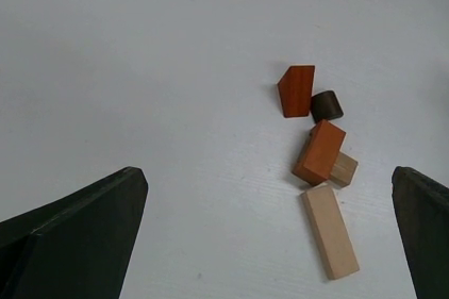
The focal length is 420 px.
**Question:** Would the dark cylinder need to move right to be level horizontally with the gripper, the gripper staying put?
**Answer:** No.

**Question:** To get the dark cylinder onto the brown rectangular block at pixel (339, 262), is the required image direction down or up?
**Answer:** Down.

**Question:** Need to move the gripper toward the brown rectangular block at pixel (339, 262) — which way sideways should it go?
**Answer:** Right.

